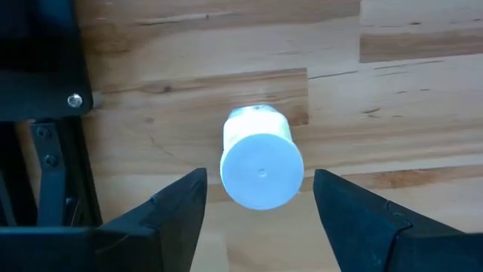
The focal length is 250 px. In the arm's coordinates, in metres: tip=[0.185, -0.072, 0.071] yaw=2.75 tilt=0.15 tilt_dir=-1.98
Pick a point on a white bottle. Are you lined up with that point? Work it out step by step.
White bottle: pixel (260, 162)
Spot straight below the gripper: (264, 173)
Error right in the image ~ -0.002 m
Error up in the image ~ 0.006 m
Image right, in the arm's axes = (cos(yaw), sin(yaw)) = (cos(2.75), sin(2.75)) = (-0.924, 0.382)
Image up, in the arm's axes = (-sin(yaw), cos(yaw)) = (-0.382, -0.924)
Move = error right * image right + error up * image up = -0.002 * (-0.924, 0.382) + 0.006 * (-0.382, -0.924) = (0.000, -0.006) m
Target = tip + move = (0.185, -0.072) + (0.000, -0.006) = (0.185, -0.078) m
Length of the move = sqrt(0.000**2 + (-0.006)**2) = 0.006 m
Lined up (within 0.02 m)? 0.006 < 0.02, so yes
